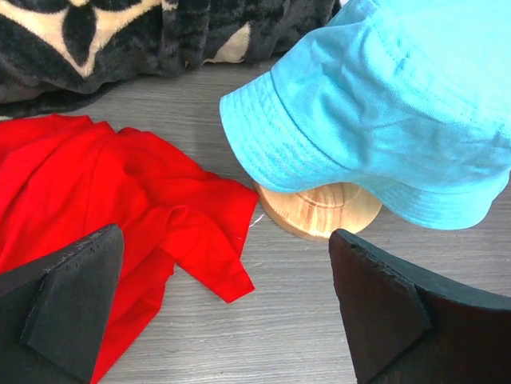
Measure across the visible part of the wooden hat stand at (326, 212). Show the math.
Real size ≈ 12.4 cm
Edge pixels: (266, 212), (378, 212)
Size in the image = 378 − 266 = 112 px
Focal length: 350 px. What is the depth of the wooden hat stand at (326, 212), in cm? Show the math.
Depth = focal length × real size ÷ size in the image = 350 × 12.4 ÷ 112 = 38.8 cm
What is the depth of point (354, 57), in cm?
19.3
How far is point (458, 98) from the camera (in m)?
0.177
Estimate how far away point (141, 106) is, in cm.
39.1
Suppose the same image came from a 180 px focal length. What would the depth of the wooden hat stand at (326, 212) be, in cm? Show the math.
Depth = focal length × real size ÷ size in the image = 180 × 12.4 ÷ 112 = 19.9 cm
